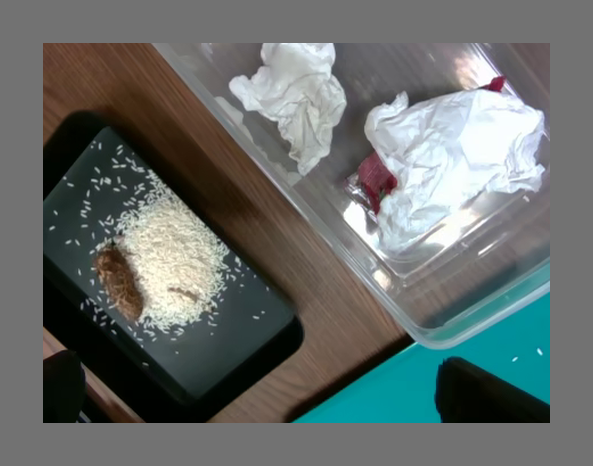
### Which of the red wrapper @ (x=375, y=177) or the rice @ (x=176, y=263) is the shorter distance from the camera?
The red wrapper.

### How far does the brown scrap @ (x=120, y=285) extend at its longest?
~7.2cm.

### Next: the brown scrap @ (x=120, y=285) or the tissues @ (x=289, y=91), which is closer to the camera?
The tissues.

